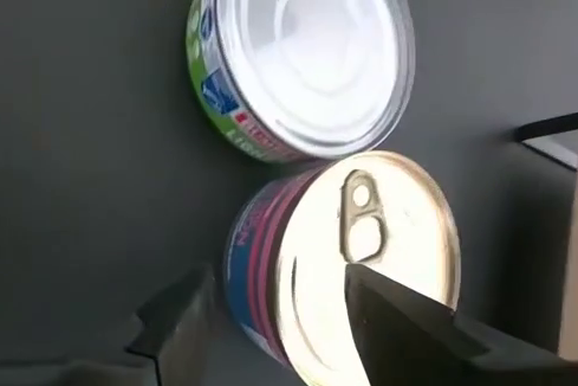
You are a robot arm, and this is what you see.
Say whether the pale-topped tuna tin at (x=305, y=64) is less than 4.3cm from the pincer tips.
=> no
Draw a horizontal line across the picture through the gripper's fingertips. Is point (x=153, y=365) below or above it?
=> below
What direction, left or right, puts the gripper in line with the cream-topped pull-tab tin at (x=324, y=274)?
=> right
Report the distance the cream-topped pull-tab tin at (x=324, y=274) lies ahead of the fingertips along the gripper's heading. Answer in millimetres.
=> 6
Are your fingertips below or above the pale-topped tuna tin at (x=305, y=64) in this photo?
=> below
